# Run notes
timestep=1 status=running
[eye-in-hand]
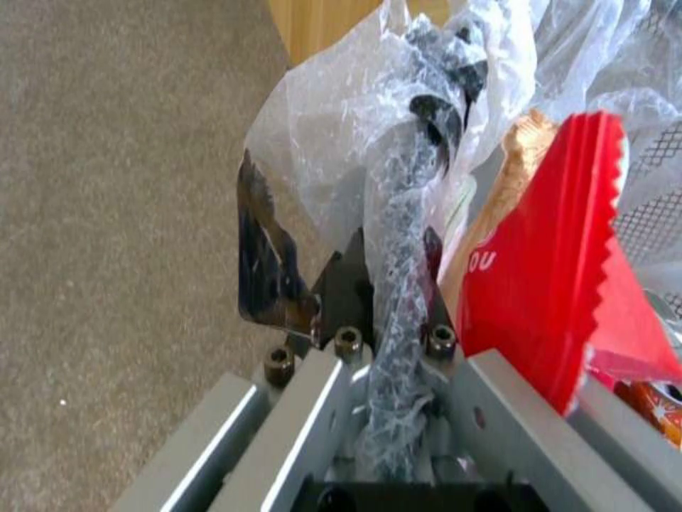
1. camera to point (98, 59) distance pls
48.9 centimetres
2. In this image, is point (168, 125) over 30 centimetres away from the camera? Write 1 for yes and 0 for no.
1
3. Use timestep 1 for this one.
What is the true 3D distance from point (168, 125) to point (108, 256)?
15.6 centimetres
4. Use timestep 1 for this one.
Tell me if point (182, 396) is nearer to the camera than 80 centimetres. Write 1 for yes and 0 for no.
1
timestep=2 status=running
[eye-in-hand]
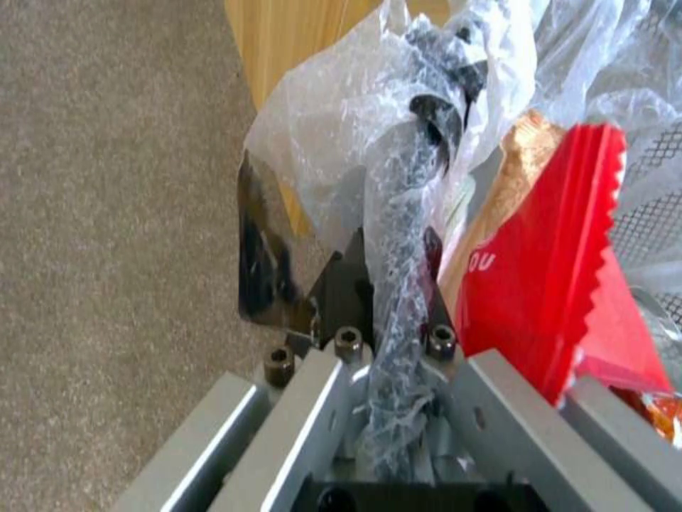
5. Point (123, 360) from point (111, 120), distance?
21.4 centimetres
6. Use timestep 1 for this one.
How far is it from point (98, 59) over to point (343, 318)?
56.2 centimetres
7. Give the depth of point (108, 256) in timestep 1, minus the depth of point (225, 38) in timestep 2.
-8.8 centimetres
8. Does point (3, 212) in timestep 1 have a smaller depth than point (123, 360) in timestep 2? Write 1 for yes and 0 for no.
0
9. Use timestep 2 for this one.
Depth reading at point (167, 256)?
35.9 centimetres
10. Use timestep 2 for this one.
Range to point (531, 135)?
12.4 centimetres
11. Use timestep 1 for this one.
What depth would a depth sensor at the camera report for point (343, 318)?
11.1 centimetres
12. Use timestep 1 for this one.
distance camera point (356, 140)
11.9 centimetres
